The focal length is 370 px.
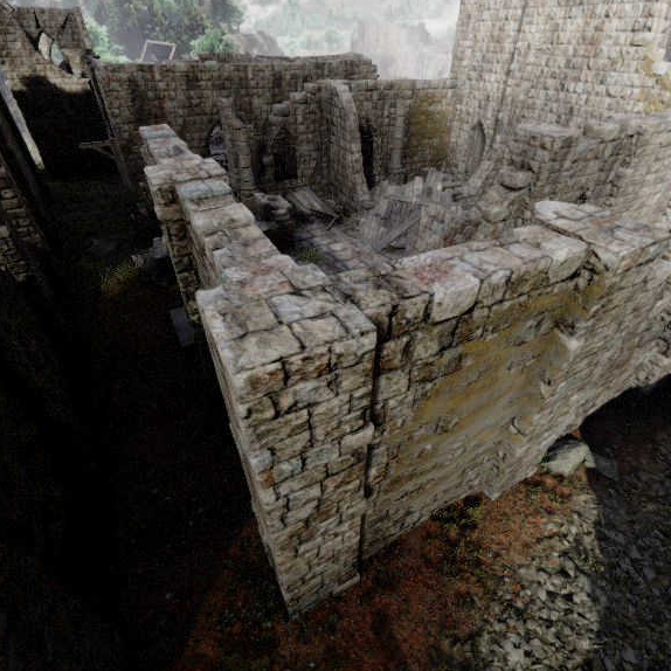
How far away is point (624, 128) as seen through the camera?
11.9 metres

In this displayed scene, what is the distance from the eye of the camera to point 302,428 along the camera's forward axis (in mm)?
3591

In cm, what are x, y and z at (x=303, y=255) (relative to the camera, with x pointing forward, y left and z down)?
(1739, 149, -374)

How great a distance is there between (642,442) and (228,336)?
10.8m

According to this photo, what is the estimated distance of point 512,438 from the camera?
23.0ft

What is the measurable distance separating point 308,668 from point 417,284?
21.2 ft

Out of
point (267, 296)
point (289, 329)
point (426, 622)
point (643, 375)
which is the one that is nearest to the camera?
point (289, 329)

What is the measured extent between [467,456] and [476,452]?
255 millimetres

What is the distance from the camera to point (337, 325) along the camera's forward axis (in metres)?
3.28

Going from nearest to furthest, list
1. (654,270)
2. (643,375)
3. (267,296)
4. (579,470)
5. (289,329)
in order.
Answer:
1. (289,329)
2. (267,296)
3. (654,270)
4. (579,470)
5. (643,375)

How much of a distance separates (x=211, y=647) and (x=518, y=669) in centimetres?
504

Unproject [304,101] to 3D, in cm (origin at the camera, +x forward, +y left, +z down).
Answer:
(2004, 167, -1263)

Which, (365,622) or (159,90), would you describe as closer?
(365,622)

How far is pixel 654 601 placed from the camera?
21.7 ft

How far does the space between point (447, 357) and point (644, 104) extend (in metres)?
19.6

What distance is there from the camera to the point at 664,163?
549 inches

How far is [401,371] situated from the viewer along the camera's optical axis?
14.1 feet

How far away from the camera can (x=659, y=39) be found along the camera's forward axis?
50.2 feet

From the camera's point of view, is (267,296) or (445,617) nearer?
(267,296)

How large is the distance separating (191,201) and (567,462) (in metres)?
9.43

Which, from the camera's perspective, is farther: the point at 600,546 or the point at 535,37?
the point at 535,37

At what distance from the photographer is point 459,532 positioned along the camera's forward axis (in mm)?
7625

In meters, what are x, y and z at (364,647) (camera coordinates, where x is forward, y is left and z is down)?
(6.30, -0.48, 5.20)
